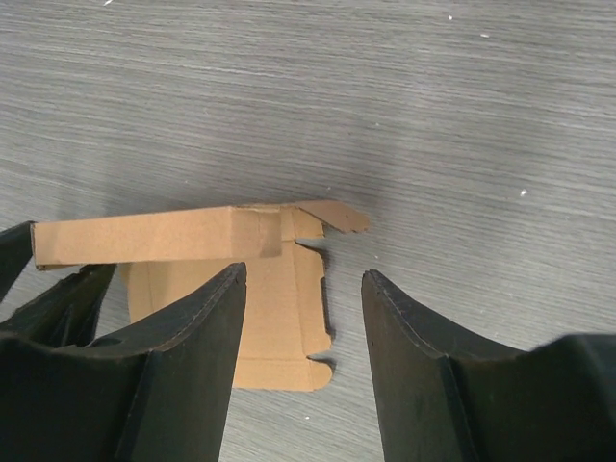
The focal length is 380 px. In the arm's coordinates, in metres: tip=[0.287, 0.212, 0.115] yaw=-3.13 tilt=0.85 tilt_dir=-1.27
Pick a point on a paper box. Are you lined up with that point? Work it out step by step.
Paper box: at (169, 252)
Going straight down, the gripper lands at: (352, 248)
Error right in the picture ≈ -0.070 m
Error up in the picture ≈ 0.005 m
Picture right, in the arm's axes = (cos(yaw), sin(yaw)) = (cos(-3.13), sin(-3.13)) = (-1.000, -0.012)
Picture up, in the arm's axes = (-sin(yaw), cos(yaw)) = (0.012, -1.000)
Move = error right * picture right + error up * picture up = -0.070 * (-1.000, -0.012) + 0.005 * (0.012, -1.000) = (0.070, -0.004) m
Target = tip + move = (0.287, 0.212) + (0.070, -0.004) = (0.357, 0.208) m
Length of the move = sqrt(0.070^2 + (-0.004)^2) = 0.070 m
Lined up (within 0.02 m)? 0.070 >= 0.02, so no
